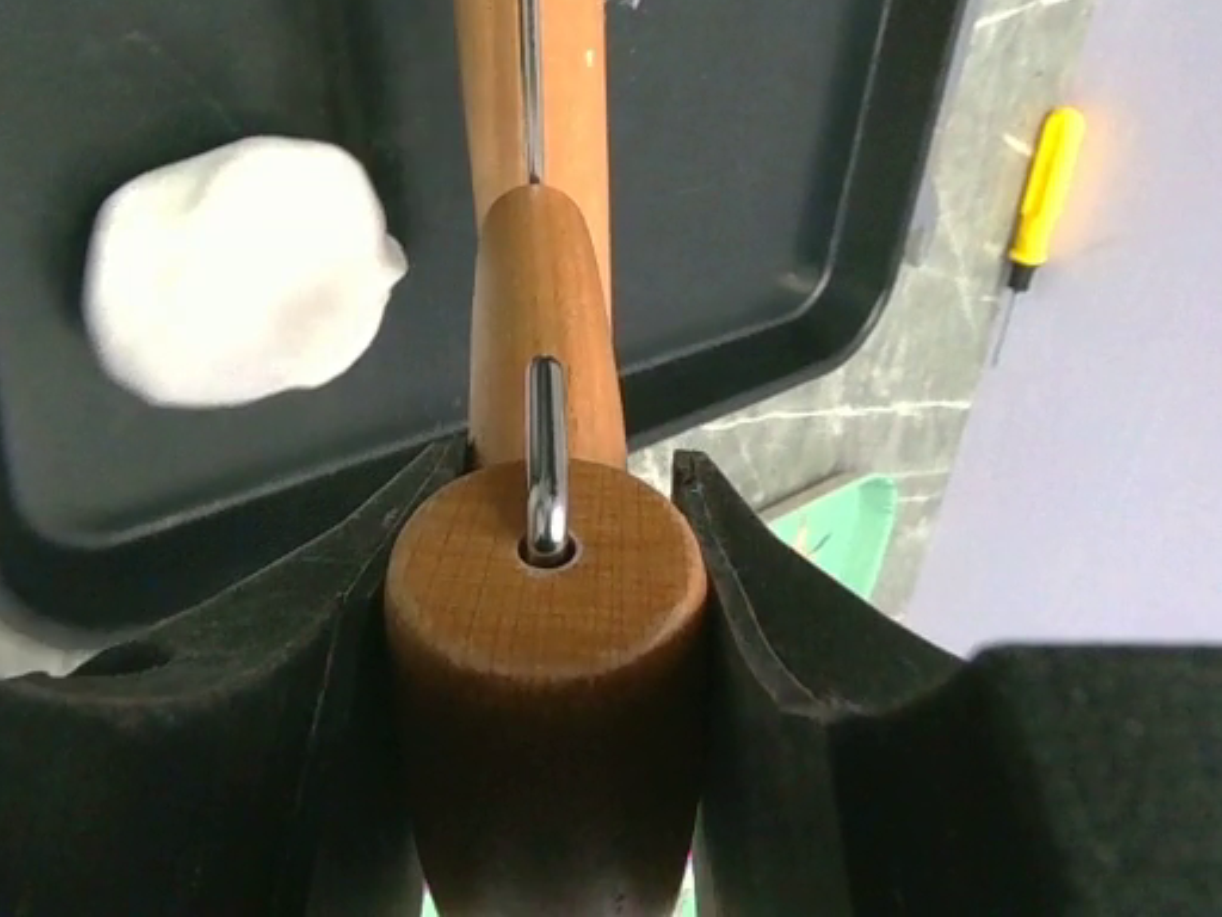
Q: Which way should the soft white dough slide to get farther from the centre of the photo, right or left?
A: left
Q: If the image were cropped to keep only x >= width / 2, would the soft white dough be cut out?
A: yes
